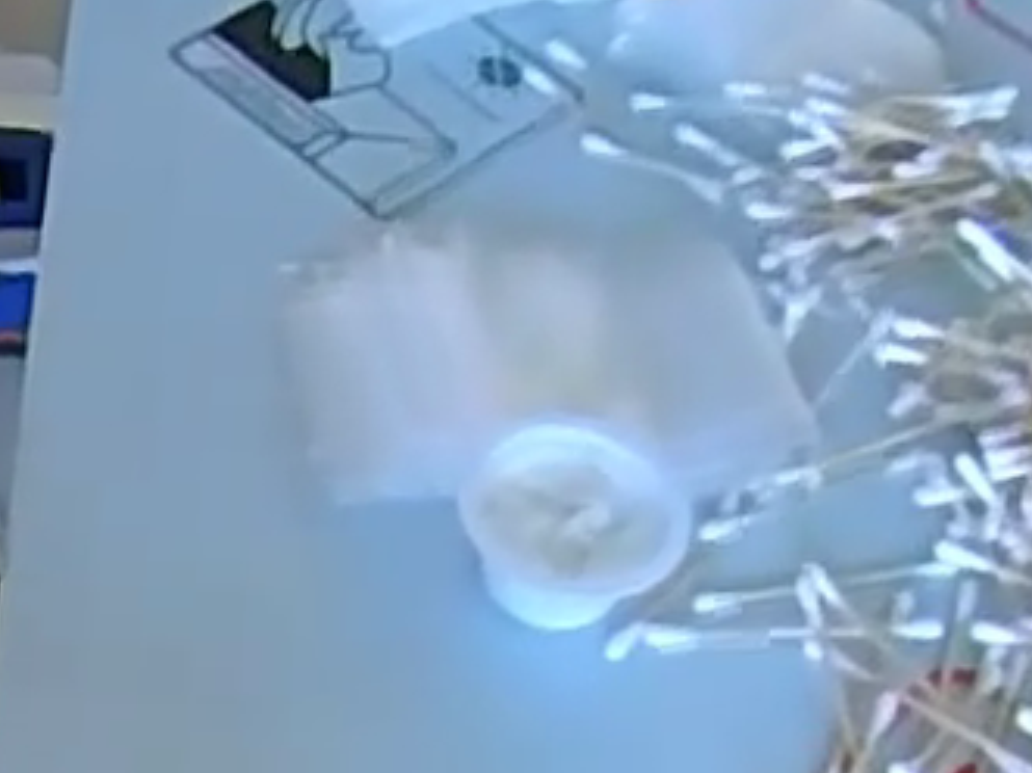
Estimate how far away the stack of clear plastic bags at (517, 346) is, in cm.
52.5
